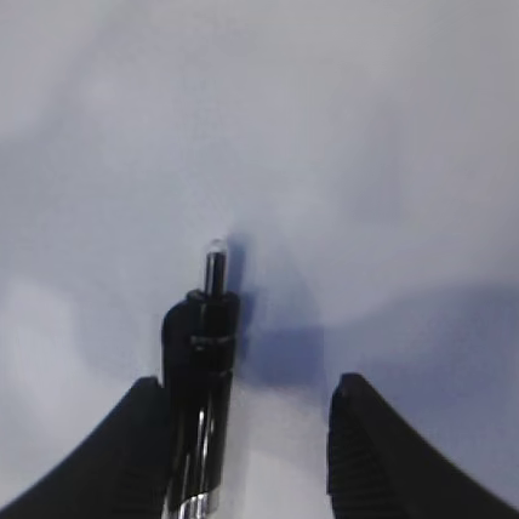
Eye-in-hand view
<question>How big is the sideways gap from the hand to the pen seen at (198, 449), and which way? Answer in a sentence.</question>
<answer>Lining my fingers up with the pen seen at (198, 449) takes a sideways move of 0.010 m to the left.</answer>
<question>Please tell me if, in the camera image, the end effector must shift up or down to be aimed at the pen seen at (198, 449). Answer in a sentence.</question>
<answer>Seen from the hand camera, aiming at the pen seen at (198, 449) calls for a shift down.</answer>
